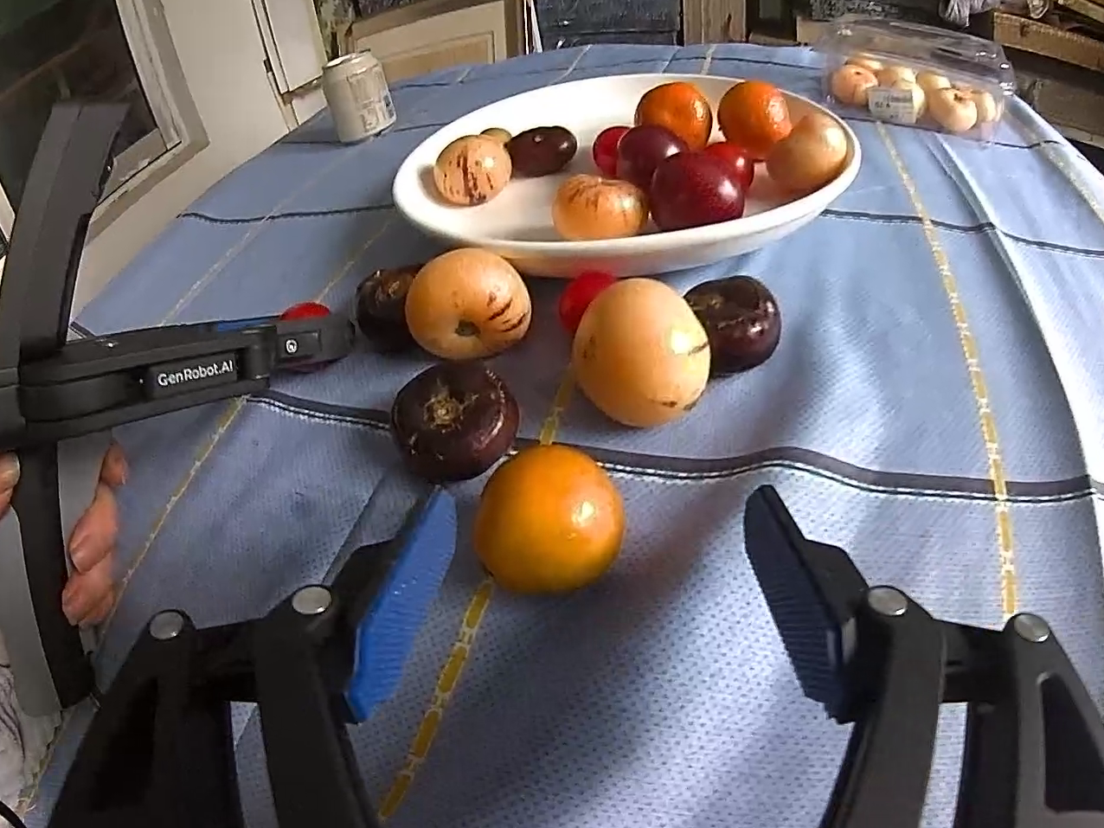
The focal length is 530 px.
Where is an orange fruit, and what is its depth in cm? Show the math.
Location: (550, 516)
Endpoints: (474, 519), (624, 519)
Apparent span = 624 - 474 = 150 px
Actual span ≈ 3.7 cm
Depth = focal length × actual span / apparent span = 530 × 3.7 / 150 = 13.1 cm
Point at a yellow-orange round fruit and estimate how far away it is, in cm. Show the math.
Location: (641, 352)
Endpoints: (588, 308), (696, 400)
Apparent span = √((696 - 588)² + (400 - 308)²) = 142 px
Actual span ≈ 4.3 cm
Depth = focal length × actual span / apparent span = 530 × 4.3 / 142 = 16.0 cm
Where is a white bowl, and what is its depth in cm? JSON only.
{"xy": [511, 223], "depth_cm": 26.8}
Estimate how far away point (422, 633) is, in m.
0.13
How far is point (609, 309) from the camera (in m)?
0.16
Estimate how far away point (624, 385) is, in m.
0.15
